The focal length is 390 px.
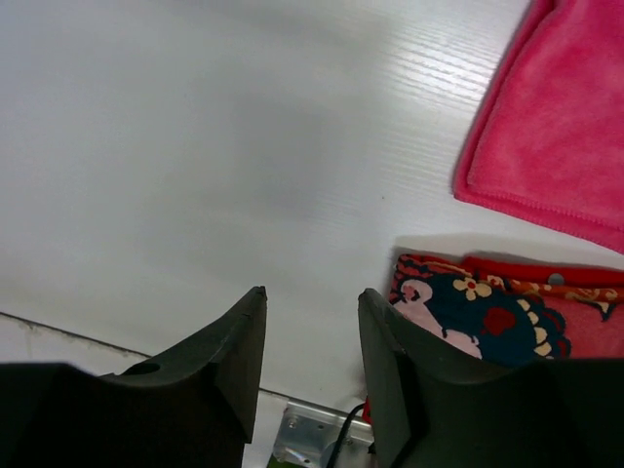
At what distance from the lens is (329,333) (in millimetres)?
361

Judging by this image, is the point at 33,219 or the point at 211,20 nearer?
the point at 211,20

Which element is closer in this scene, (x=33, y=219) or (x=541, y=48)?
(x=541, y=48)

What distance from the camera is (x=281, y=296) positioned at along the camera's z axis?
0.35 m

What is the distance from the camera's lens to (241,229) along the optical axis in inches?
12.78

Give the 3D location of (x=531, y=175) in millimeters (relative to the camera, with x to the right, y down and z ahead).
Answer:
(146, -44, 262)

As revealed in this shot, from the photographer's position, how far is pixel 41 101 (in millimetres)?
297

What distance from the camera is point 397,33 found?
24.8cm

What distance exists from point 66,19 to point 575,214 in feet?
1.27

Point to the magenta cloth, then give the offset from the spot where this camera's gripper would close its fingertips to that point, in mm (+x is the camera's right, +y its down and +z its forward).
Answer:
(556, 127), offset (157, -94, 99)

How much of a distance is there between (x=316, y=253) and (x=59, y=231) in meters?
0.24

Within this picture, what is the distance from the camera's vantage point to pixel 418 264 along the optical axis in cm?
29.3

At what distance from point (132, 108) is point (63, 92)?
2.18 inches

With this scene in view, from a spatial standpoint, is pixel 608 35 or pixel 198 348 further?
pixel 608 35

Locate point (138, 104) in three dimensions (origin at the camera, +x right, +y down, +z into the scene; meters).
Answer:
(-0.137, -0.102, 0.289)

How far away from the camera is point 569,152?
254 millimetres

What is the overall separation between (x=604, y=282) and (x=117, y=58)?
40.1 centimetres

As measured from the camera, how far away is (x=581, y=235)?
0.938 feet
